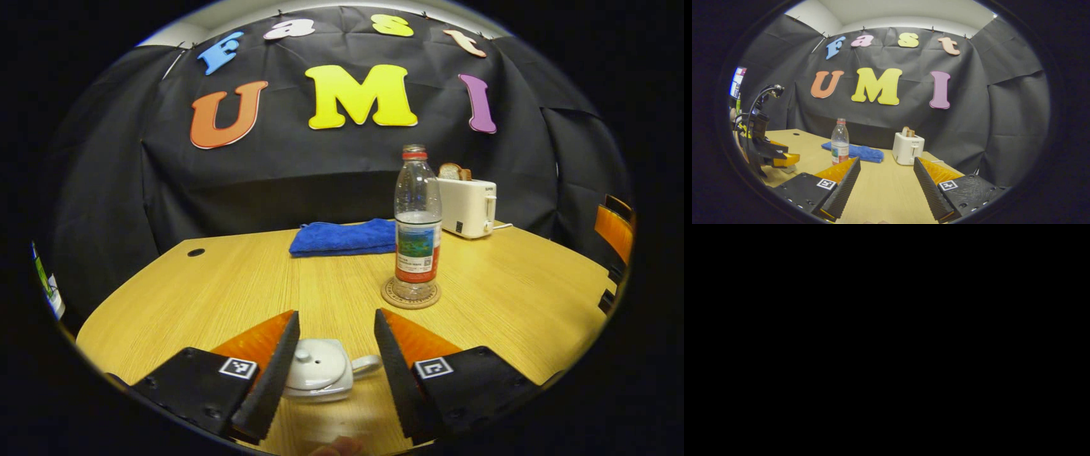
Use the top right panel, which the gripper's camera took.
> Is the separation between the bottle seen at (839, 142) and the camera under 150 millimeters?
Nope
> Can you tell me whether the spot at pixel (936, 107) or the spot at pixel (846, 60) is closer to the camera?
The spot at pixel (936, 107)
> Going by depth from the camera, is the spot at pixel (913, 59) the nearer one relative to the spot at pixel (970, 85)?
Nope
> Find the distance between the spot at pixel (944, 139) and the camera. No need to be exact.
685 millimeters
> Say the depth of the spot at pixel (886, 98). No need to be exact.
760 millimeters
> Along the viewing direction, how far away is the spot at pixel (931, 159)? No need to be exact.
580 millimeters
